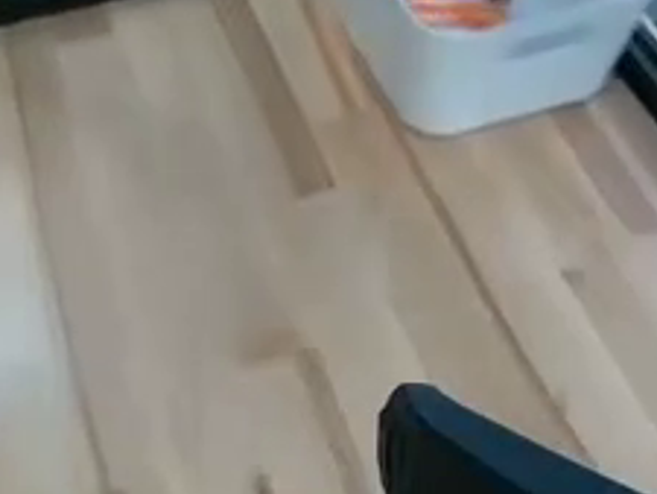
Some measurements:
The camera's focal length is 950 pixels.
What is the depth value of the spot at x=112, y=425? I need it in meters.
0.448 m.
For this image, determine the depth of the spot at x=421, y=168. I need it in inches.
22.1 in.
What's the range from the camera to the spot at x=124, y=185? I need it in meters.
0.541 m.
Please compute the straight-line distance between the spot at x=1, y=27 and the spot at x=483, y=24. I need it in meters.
0.308 m.
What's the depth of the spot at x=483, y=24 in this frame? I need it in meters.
0.572 m.
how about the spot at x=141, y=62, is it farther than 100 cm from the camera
No.
